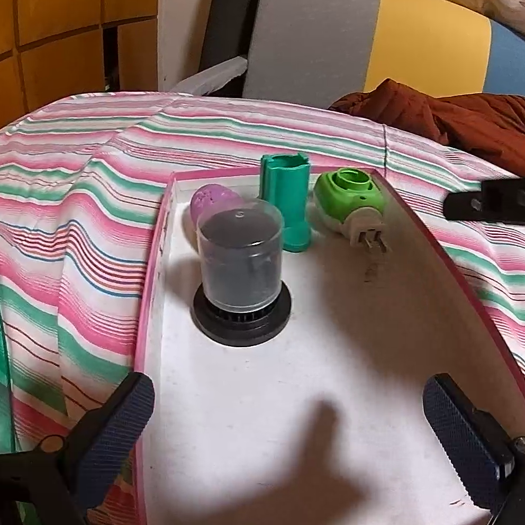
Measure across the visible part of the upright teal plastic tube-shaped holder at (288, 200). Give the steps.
Actual size ~ 7.2 cm
Opposite edges: (284, 154), (285, 250)
Size in pixels = sqrt((285 - 284)**2 + (250 - 154)**2) = 96 px
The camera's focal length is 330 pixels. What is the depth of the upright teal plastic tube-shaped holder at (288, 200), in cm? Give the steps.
Depth = focal length * actual size / size in pixels = 330 * 7.2 / 96 = 24.8 cm
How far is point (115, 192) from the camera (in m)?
0.275
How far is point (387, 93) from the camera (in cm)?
45.0
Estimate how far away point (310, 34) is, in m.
0.798
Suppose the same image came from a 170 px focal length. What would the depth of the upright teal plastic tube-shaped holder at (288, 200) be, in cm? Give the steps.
Depth = focal length * actual size / size in pixels = 170 * 7.2 / 96 = 12.8 cm
